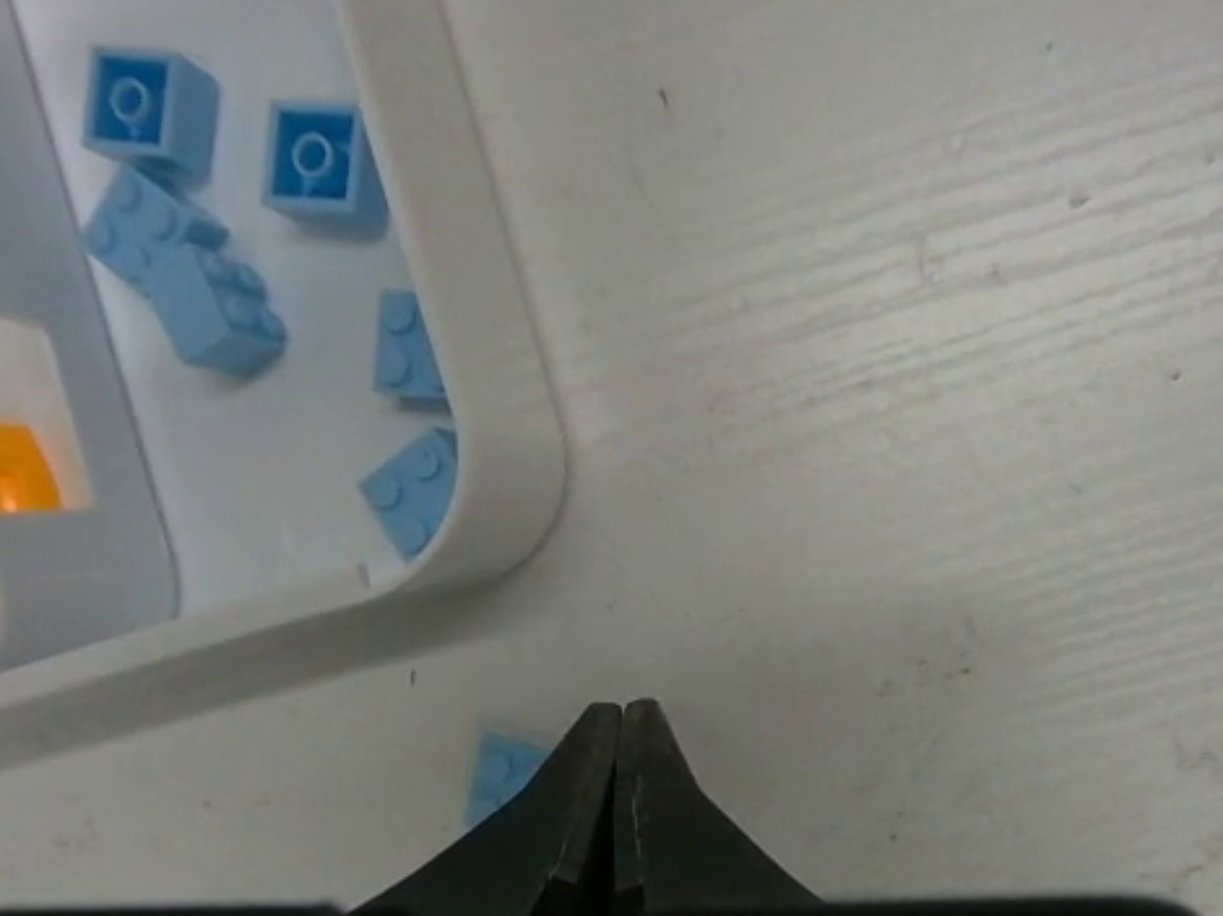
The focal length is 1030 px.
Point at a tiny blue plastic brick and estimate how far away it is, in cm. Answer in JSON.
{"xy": [404, 373], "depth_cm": 15.5}
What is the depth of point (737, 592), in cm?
16.0
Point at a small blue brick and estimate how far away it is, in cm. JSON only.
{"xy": [149, 115], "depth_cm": 16.1}
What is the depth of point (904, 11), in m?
0.149
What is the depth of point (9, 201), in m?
0.159
